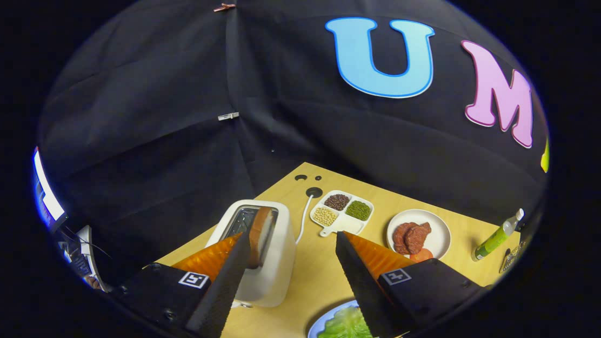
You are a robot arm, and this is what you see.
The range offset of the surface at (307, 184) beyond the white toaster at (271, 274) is 16.2 inches.
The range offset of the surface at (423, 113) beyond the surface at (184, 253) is 2.1 inches.
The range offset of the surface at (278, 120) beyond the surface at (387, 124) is 10.6 inches.
